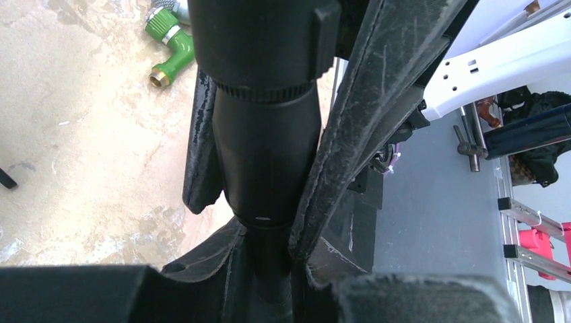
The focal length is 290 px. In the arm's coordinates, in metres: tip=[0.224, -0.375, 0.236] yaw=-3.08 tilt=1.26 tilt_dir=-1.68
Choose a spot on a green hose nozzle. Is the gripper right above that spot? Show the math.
Green hose nozzle: pixel (163, 29)
Going straight down, the gripper lands at: (189, 247)
Error right in the picture ≈ -0.073 m
Error up in the picture ≈ 0.252 m
Picture right, in the arm's axes = (cos(yaw), sin(yaw)) = (cos(-3.08), sin(-3.08)) = (-0.998, -0.062)
Picture up, in the arm's axes = (-sin(yaw), cos(yaw)) = (0.062, -0.998)
Move = error right × picture right + error up × picture up = -0.073 × (-0.998, -0.062) + 0.252 × (0.062, -0.998) = (0.088, -0.247) m
Goal = tip + move = (0.224, -0.375) + (0.088, -0.247) = (0.312, -0.622) m
Distance to move = √(0.088² + (-0.247)²) = 0.262 m
Lined up (within 0.02 m)? 0.262 ≥ 0.02, so no
